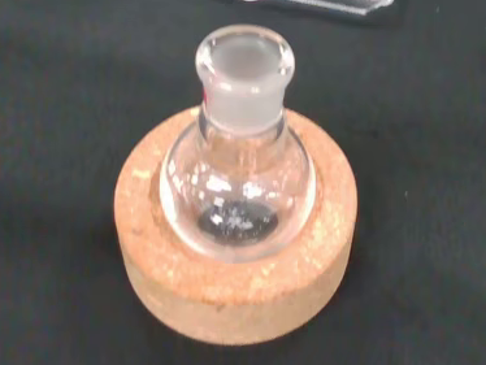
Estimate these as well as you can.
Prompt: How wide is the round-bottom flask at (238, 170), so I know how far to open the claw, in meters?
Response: 0.041 meters

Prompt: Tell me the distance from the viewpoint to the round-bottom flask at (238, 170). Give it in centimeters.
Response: 23.4 centimeters

